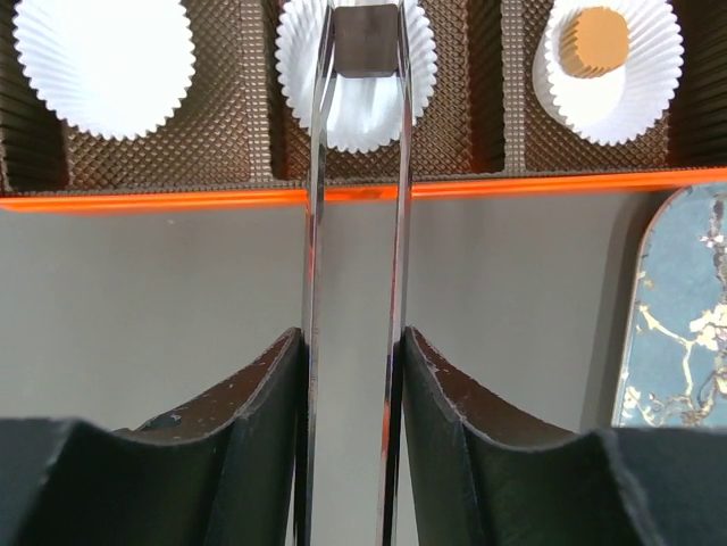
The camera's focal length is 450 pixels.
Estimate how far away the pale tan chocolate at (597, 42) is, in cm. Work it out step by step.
Real span ≈ 3.1 cm
Opposite edges: (561, 42), (628, 42)
Apparent span = 628 − 561 = 67 px
Depth = focal length × real span ÷ apparent span = 450 × 3.1 ÷ 67 = 20.8 cm
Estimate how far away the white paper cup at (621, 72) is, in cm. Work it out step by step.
Real span ≈ 6.4 cm
Opposite edges: (533, 72), (680, 72)
Apparent span = 680 − 533 = 147 px
Depth = focal length × real span ÷ apparent span = 450 × 6.4 ÷ 147 = 19.6 cm
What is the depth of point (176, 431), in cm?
6.7
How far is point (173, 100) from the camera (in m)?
0.19
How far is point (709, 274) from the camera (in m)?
0.24
